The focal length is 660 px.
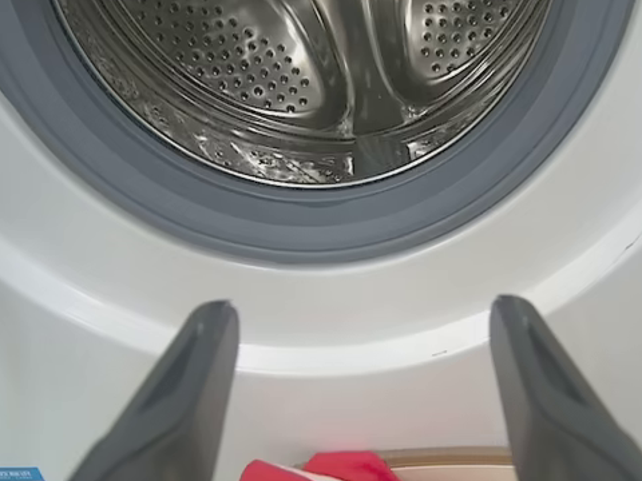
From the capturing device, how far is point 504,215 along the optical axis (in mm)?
399

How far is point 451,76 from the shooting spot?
71.6 centimetres

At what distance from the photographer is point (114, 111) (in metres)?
0.424

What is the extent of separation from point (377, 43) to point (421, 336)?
0.381 metres

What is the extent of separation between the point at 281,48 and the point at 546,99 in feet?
1.385

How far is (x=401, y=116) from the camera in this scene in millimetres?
748

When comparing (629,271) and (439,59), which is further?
(439,59)

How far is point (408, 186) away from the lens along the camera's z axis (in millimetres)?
410

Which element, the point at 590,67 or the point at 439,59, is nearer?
the point at 590,67

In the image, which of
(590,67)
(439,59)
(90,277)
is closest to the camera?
(590,67)

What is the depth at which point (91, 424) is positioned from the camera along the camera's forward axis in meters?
0.481

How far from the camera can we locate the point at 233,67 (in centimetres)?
73.5

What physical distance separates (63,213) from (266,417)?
7.81 inches

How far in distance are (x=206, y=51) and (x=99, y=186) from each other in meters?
0.377

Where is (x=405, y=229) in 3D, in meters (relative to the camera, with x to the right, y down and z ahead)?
(0.054, -0.007, 0.407)

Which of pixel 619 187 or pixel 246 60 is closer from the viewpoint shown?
pixel 619 187

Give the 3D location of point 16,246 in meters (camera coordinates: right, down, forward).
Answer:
(-0.188, 0.004, 0.418)

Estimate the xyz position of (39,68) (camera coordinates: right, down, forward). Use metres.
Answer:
(-0.149, -0.091, 0.360)

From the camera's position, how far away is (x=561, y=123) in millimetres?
362

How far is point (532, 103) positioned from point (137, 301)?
0.278 metres

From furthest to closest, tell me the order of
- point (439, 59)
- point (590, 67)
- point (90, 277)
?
point (439, 59) → point (90, 277) → point (590, 67)

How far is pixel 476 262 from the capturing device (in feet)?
1.371

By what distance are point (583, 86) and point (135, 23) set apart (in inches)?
20.61
